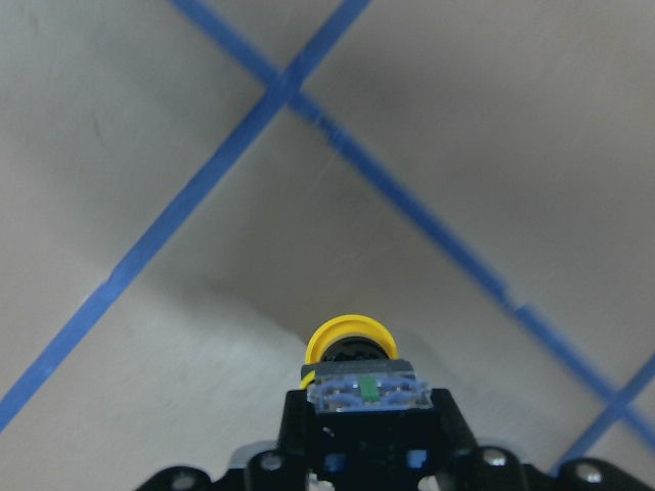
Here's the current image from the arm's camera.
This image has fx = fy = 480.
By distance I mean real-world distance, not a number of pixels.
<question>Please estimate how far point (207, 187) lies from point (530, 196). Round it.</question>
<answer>16 cm</answer>
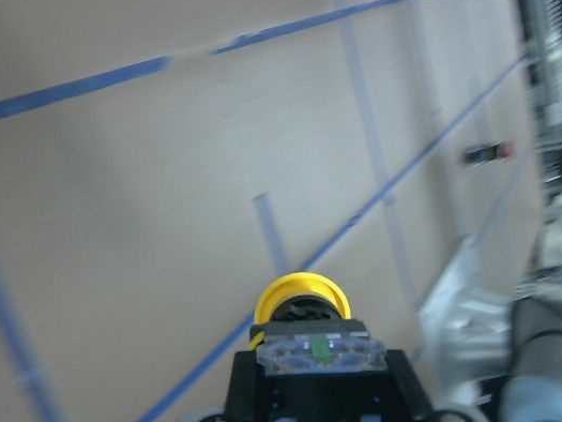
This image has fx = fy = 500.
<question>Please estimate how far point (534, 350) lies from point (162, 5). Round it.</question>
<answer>61 cm</answer>
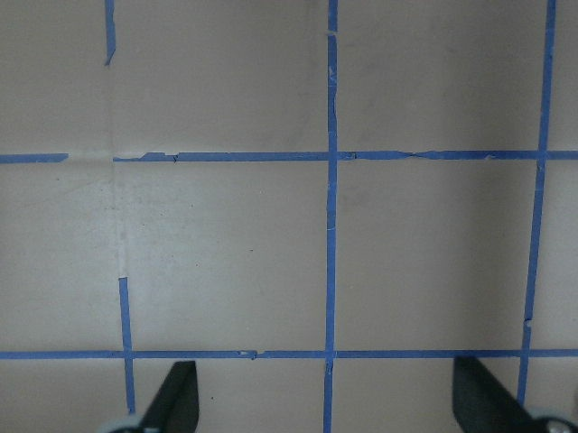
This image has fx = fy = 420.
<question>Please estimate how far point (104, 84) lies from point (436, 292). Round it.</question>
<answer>46 cm</answer>
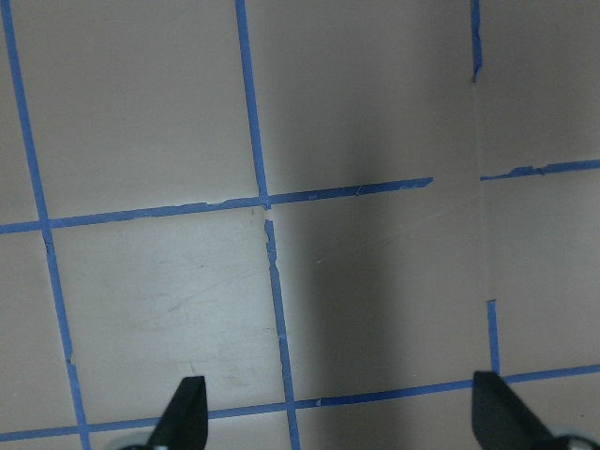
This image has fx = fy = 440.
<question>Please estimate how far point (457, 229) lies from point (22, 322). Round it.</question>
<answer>50 cm</answer>
